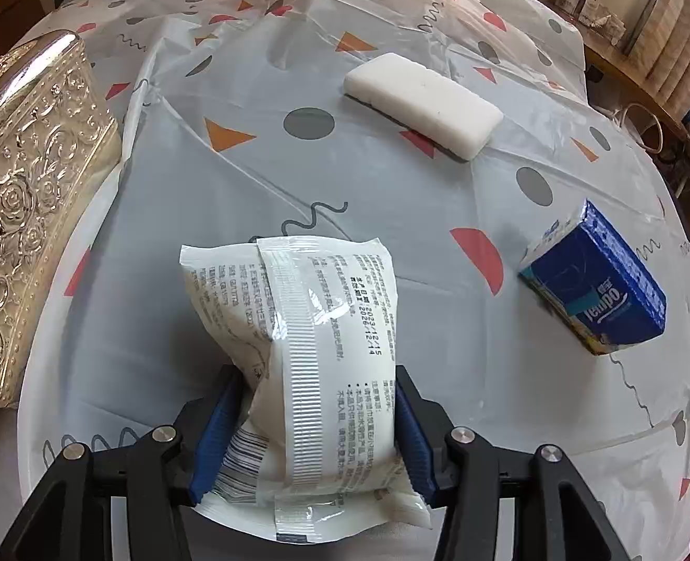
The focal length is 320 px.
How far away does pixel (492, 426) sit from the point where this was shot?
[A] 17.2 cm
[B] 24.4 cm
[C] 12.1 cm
[C]
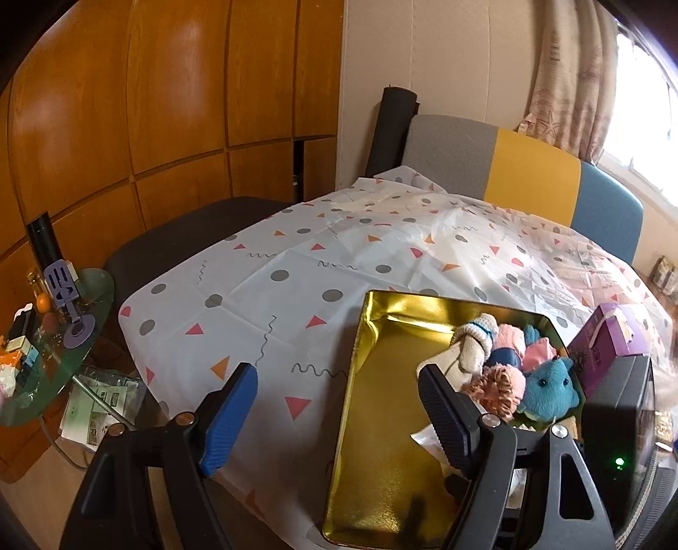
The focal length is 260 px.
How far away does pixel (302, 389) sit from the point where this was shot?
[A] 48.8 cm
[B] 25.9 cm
[B]
